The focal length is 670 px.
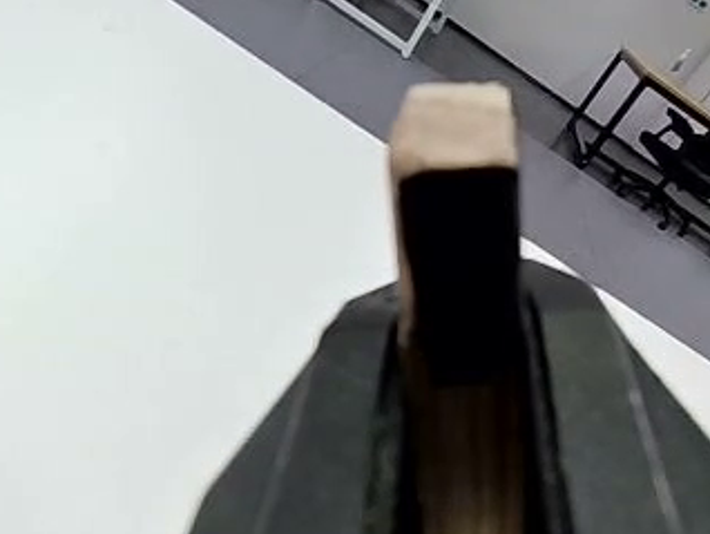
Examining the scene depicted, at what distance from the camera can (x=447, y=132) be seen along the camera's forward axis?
0.066 m

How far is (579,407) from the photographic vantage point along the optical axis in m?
0.062

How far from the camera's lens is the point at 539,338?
7.1 centimetres

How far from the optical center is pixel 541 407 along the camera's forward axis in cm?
6.4

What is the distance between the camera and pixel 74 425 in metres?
0.198

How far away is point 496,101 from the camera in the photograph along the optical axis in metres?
0.074

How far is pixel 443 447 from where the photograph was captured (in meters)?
0.075
